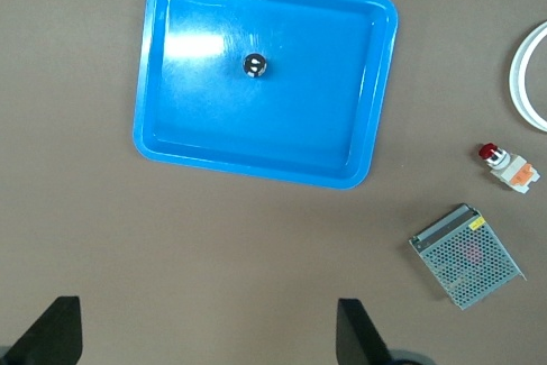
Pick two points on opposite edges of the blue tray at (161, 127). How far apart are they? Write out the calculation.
Real size ≈ 33.8 cm
Opposite edges: (139, 58), (384, 95)
Size in the image = √((384 − 139)² + (95 − 58)²) = 248 px
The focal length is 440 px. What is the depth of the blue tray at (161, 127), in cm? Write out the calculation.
Distance = focal length × real size ÷ size in the image = 440 × 33.8 ÷ 248 = 60.0 cm
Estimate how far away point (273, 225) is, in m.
0.650
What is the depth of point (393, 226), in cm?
64.1
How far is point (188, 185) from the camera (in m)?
0.646
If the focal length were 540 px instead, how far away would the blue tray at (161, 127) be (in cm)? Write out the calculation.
Distance = focal length × real size ÷ size in the image = 540 × 33.8 ÷ 248 = 73.6 cm
